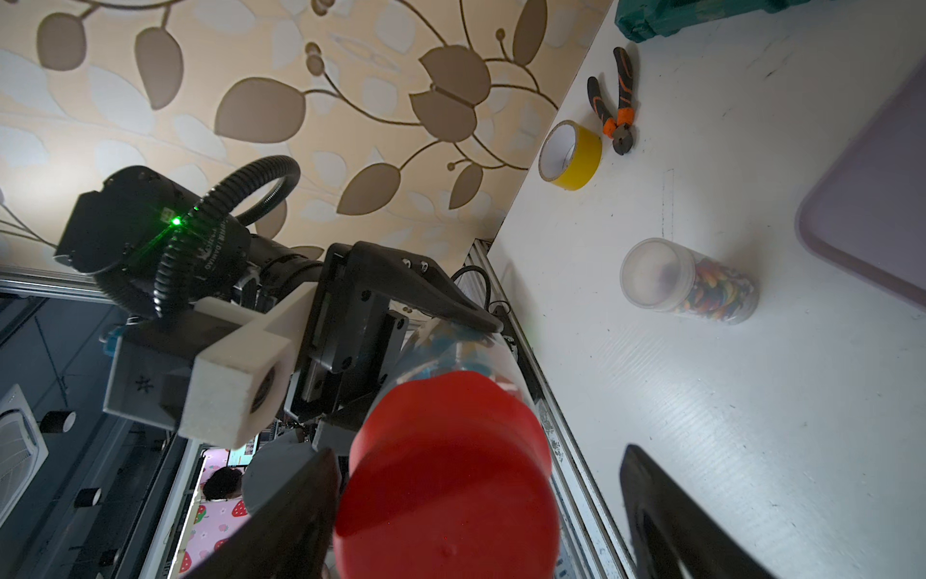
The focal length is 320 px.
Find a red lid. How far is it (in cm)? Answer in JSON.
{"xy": [448, 503], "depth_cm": 8.4}
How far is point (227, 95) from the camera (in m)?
0.530
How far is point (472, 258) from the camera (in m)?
0.793
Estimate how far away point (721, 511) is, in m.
0.293
